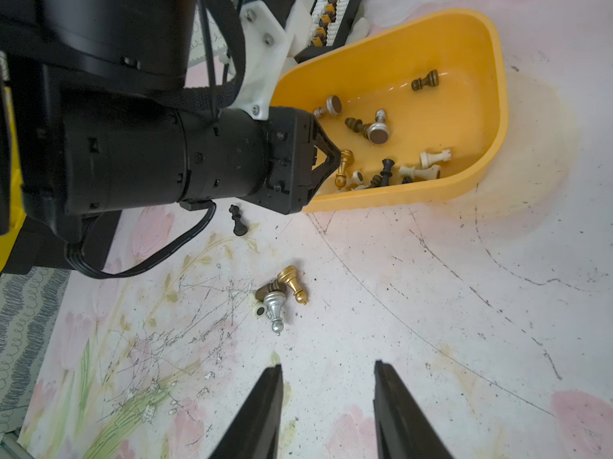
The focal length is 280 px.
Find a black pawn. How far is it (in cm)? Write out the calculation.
Position in the image: (239, 230)
Edges: (235, 205), (241, 236)
Size in the image = √((241 - 235)² + (236 - 205)²) = 32 px
Physical size ≈ 4.6 cm
Distance from the camera = focal length × physical size / size in the image = 280 × 4.6 / 32 = 40.2 cm
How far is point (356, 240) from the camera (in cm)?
30.2
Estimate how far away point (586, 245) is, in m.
0.21
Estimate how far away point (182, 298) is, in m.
0.40
